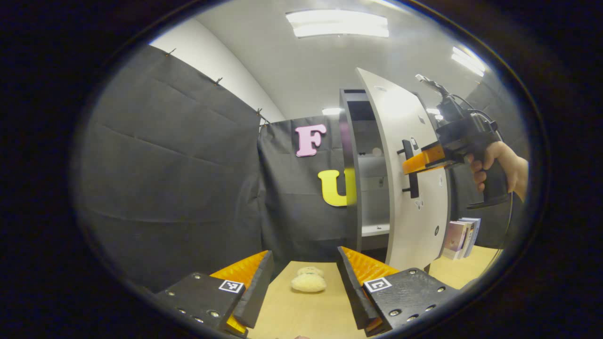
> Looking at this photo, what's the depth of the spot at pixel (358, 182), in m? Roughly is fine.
around 0.49 m
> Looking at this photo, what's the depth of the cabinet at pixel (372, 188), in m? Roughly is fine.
around 0.72 m
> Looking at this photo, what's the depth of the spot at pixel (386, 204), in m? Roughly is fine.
around 0.69 m
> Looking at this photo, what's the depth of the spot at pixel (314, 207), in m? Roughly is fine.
around 1.08 m
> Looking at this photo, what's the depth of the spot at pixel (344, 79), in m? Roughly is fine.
around 2.08 m
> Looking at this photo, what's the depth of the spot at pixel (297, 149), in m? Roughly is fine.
around 1.34 m
